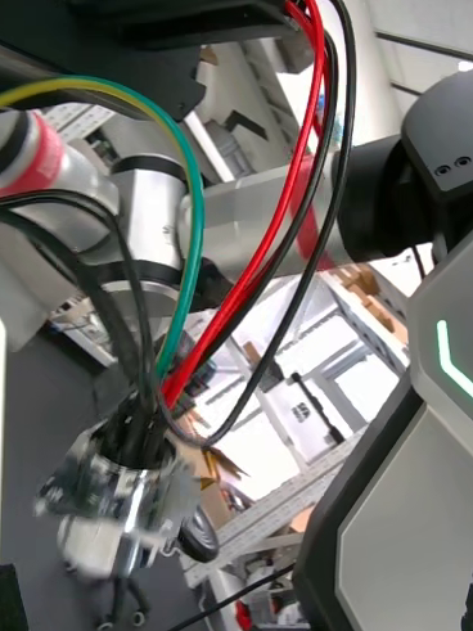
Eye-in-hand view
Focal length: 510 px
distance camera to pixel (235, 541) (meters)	3.207
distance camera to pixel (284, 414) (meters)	3.595
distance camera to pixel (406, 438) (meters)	0.214
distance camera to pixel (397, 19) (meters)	3.214
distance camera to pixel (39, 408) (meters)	2.295
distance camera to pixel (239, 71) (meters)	2.990
